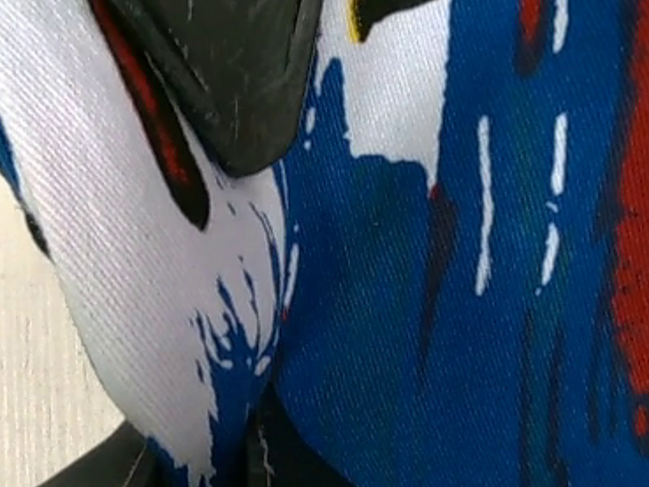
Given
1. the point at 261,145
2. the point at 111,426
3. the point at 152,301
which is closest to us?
the point at 152,301

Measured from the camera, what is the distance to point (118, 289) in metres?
0.091

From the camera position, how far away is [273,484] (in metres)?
0.085

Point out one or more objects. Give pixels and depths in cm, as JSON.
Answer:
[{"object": "trousers", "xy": [526, 239], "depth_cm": 13.9}]

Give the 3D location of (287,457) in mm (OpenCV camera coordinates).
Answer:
(-5, 30, 95)

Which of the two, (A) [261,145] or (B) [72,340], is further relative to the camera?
(B) [72,340]

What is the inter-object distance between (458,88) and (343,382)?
63mm

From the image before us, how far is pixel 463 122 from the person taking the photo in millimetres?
143

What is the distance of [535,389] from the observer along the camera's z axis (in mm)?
137

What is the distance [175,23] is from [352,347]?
6.9 cm

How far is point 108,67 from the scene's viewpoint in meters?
0.099

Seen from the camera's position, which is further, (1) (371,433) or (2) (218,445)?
(1) (371,433)

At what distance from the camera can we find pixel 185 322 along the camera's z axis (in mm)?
97

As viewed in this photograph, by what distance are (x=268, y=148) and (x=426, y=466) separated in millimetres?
70

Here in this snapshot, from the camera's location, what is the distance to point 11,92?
0.091 m

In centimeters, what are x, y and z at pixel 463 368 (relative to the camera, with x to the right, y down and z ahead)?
(2.7, 2.5, 13.8)

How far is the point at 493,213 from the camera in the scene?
140mm
